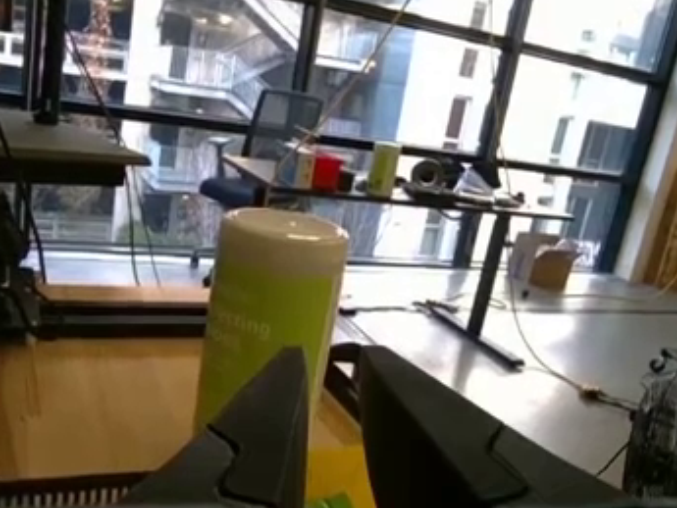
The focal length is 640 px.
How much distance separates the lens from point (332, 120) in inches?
157.03

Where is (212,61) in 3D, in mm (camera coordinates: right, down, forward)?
(-700, -1064, 3490)

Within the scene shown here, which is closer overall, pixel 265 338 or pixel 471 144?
pixel 265 338

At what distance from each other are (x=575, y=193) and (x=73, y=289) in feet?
15.361

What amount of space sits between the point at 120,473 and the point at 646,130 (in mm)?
5325

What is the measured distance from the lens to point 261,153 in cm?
354.4

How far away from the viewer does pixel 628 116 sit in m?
4.980

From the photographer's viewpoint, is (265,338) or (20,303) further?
(20,303)

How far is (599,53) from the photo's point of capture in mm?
4688

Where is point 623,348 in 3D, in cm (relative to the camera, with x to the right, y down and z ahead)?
(170.2, 57.0, 399.9)

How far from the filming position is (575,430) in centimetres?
281.4

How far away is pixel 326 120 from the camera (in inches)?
151.37

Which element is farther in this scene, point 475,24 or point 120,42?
point 475,24

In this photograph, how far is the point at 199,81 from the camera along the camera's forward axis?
11.435 feet

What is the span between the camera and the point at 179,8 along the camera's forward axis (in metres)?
3.350

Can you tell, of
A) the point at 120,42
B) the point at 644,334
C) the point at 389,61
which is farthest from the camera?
the point at 644,334

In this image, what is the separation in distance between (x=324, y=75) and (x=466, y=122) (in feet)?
3.592

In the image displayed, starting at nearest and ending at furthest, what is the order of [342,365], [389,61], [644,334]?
[342,365], [389,61], [644,334]

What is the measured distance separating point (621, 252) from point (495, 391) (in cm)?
278.0

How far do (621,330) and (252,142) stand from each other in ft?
8.943

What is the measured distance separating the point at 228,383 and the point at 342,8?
3611 mm

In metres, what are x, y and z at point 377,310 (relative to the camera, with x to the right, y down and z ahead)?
(0.222, 0.337, 3.806)

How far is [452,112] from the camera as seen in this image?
4.327 metres
